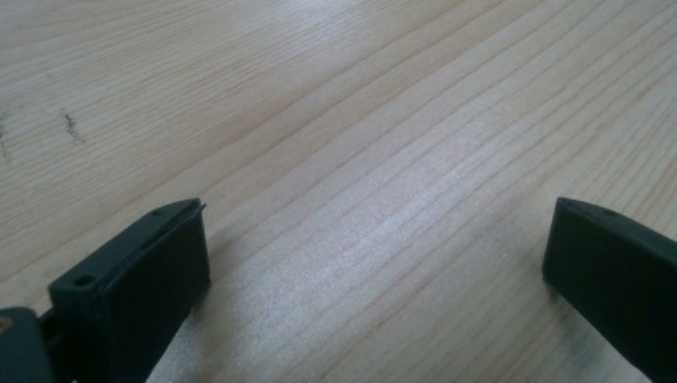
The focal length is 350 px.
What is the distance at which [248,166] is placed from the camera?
0.365ft

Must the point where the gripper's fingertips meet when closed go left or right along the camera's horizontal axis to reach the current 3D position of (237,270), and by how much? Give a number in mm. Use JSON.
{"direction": "left", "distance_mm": 39}

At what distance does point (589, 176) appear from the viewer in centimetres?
10.9

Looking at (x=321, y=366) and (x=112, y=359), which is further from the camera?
(x=321, y=366)

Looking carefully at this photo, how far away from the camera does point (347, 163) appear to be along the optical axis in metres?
0.112

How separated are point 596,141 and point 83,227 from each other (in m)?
0.165

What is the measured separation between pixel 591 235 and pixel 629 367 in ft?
0.133

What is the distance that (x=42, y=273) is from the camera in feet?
0.316

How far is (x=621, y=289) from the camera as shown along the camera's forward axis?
0.064m

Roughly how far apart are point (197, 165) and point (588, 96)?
0.139 meters

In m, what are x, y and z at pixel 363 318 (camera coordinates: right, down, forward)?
(0.007, 0.034, 0.091)

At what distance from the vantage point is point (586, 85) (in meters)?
0.126

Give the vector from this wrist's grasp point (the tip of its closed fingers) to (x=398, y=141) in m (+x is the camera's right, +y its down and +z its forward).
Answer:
(0.010, -0.023, 0.003)

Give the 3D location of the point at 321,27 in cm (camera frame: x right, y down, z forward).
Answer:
(-0.6, -6.6, 14.0)

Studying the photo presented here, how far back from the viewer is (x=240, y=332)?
0.089 metres

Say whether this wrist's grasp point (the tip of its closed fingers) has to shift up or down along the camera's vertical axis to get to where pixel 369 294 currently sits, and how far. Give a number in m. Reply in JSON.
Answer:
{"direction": "down", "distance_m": 0.021}

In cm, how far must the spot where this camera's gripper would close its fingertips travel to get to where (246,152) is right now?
4.5

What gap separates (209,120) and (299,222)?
0.050m

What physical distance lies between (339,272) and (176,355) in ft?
0.153

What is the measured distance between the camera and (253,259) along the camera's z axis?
9.8cm

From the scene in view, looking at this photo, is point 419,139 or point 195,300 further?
point 419,139

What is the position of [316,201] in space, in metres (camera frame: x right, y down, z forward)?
(-0.006, 0.003, 0.106)

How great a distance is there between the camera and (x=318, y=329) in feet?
0.294

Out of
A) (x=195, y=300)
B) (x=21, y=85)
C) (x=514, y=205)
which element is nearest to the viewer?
(x=195, y=300)

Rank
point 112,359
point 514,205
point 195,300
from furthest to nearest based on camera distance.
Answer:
point 514,205
point 195,300
point 112,359

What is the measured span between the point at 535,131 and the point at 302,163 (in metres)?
0.080
